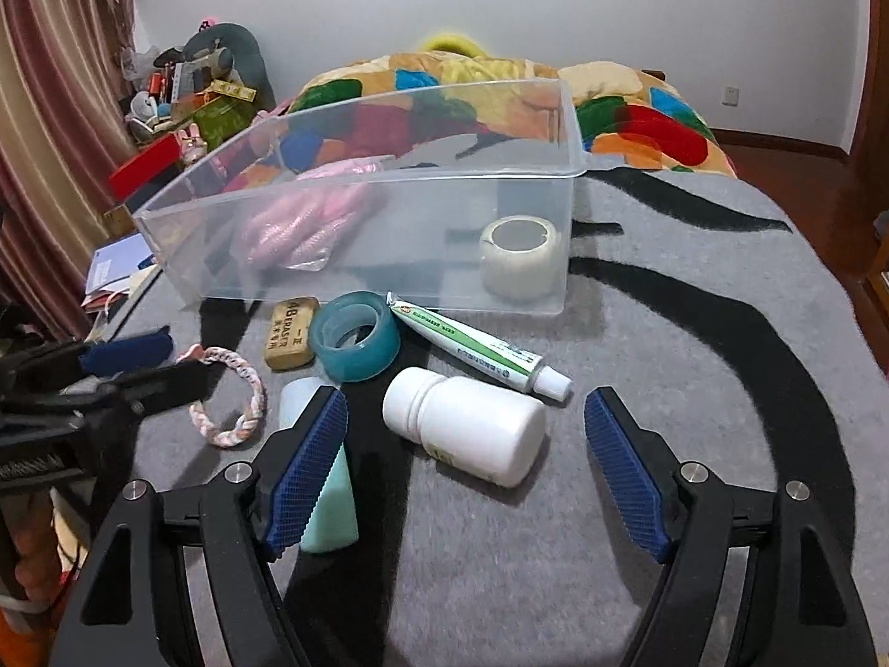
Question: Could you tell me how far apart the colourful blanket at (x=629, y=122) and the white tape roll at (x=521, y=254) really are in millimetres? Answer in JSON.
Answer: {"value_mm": 538}

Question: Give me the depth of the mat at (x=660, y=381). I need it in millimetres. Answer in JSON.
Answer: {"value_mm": 135}

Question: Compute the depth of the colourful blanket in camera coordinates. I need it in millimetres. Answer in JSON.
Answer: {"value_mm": 549}

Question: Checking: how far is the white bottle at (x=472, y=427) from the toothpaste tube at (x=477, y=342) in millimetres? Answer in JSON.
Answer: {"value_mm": 45}

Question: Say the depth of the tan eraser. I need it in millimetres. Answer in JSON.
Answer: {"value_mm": 172}

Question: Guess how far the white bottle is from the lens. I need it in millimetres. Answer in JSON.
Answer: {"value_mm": 107}

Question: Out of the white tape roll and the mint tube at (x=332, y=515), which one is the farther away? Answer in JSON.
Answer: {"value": "white tape roll"}

